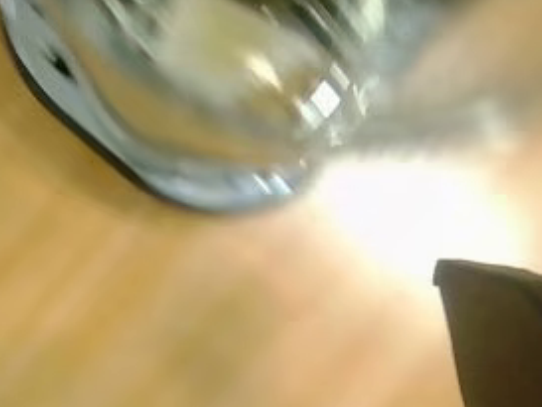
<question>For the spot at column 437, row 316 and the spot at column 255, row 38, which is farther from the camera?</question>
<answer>the spot at column 437, row 316</answer>
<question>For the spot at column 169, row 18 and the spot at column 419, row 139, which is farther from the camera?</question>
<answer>the spot at column 419, row 139</answer>
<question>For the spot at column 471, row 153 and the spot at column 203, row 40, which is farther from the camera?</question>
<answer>the spot at column 471, row 153</answer>
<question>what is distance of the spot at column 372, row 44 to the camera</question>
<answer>14.3 centimetres</answer>
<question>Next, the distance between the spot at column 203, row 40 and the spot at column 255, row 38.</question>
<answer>1.1 centimetres</answer>
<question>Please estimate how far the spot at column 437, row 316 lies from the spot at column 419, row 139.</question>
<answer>5.1 centimetres</answer>
